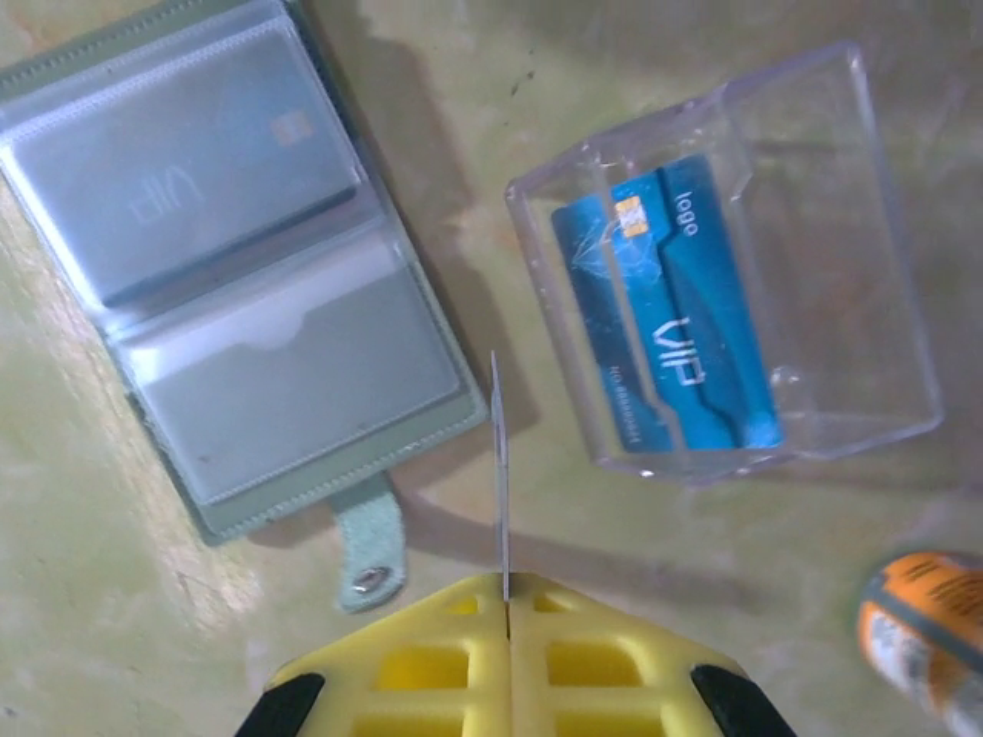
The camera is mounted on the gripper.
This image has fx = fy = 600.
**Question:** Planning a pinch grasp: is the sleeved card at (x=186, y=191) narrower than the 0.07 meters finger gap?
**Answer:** yes

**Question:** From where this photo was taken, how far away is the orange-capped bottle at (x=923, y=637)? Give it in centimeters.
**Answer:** 20.1

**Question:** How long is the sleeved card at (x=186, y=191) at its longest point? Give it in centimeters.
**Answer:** 9.3

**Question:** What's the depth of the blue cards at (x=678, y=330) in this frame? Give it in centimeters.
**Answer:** 17.5

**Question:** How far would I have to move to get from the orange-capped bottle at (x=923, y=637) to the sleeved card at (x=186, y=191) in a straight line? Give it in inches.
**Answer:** 11.1

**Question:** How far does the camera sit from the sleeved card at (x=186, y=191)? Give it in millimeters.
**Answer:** 181

